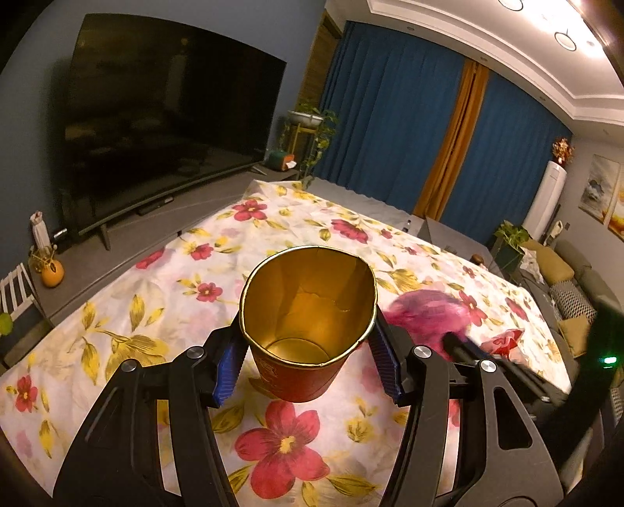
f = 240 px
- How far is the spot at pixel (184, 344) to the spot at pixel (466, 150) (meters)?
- The distance is about 3.329 meters.
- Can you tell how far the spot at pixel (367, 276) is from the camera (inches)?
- I'd estimate 4.8 inches.
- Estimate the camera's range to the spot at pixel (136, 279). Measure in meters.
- The depth is 0.219 meters.
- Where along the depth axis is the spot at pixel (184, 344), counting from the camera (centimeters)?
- I'd estimate 18.1 centimeters.
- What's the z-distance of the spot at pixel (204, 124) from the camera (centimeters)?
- Estimated at 103.0 centimeters.
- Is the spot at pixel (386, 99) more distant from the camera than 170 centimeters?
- Yes
